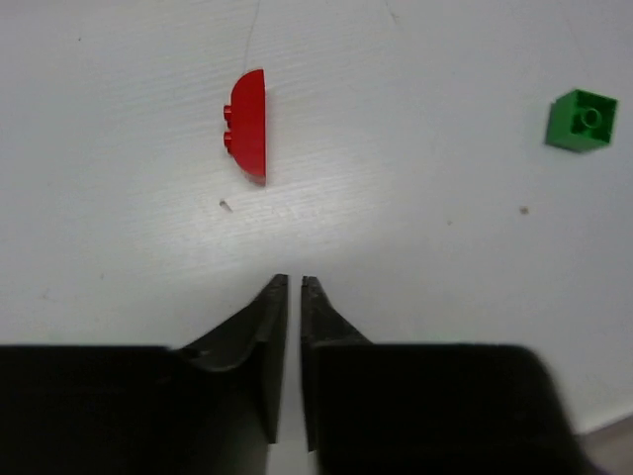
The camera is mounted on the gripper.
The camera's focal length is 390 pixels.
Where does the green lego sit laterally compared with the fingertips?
184 millimetres to the right.
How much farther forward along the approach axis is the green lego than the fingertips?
144 millimetres.
